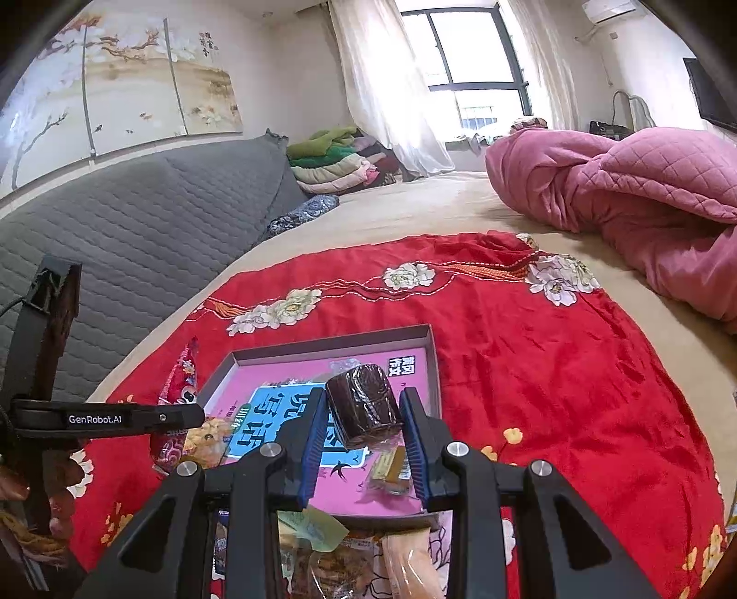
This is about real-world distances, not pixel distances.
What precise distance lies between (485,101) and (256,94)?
2.618m

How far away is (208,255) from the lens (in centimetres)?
95.1

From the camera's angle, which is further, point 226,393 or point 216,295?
point 216,295

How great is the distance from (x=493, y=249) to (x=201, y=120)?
169.2cm

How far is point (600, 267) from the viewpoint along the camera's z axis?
391 mm

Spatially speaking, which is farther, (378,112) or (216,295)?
(378,112)

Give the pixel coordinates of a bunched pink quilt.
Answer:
(645, 194)

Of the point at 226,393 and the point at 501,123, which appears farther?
the point at 501,123

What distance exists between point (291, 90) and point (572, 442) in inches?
122.22

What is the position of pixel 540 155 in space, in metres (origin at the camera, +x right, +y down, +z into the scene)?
(0.403, -0.386, 0.475)

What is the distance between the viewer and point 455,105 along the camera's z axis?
2489 mm

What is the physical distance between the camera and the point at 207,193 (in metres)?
0.974

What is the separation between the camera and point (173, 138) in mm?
953

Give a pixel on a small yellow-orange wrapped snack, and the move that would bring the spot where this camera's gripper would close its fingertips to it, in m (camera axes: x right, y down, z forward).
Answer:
[389, 469], offset (0.017, 0.074, 0.063)

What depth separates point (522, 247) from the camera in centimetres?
42.5

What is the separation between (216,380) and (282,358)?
0.106 meters

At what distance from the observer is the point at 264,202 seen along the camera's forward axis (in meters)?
1.330

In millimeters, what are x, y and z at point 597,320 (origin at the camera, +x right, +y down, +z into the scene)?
(319, -4, 292)

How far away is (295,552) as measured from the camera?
151 millimetres
